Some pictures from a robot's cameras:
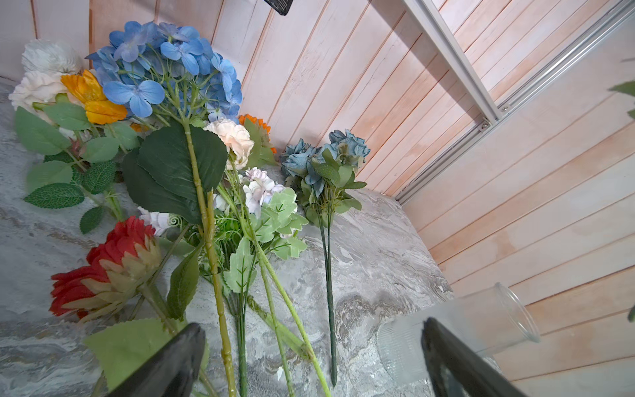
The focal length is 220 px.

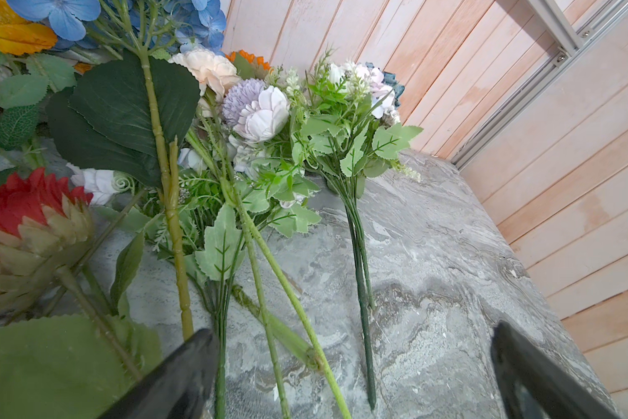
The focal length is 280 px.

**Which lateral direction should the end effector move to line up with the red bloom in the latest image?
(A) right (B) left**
B

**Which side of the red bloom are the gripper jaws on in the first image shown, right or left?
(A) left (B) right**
B

